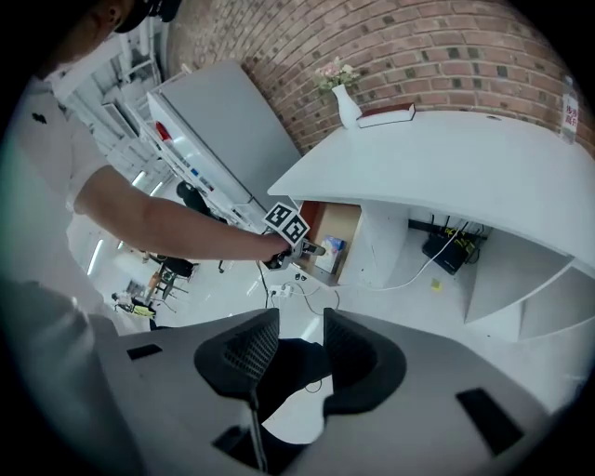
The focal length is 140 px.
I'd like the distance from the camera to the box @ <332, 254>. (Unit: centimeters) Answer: 54.3 centimeters.
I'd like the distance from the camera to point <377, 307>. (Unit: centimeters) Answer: 77.2 centimeters.
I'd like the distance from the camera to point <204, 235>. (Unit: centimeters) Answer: 25.6 centimeters.
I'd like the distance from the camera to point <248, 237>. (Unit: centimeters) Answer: 31.9 centimeters.
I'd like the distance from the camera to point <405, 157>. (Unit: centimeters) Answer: 26.5 centimeters.
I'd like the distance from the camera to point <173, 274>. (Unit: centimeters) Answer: 274.3 centimeters.
